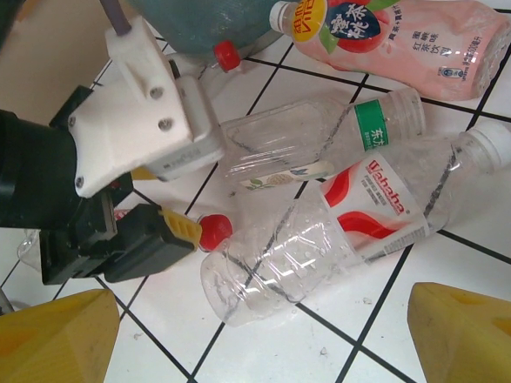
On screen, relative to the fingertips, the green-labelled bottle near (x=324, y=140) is higher.
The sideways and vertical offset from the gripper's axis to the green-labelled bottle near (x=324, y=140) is 5.8 cm to the right and 3.1 cm down.
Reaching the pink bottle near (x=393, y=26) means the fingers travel 10.6 cm to the right, 5.9 cm up and 22.0 cm forward.
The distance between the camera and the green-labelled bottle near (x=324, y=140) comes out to 29.6 cm.
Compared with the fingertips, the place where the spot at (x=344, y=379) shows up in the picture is lower.
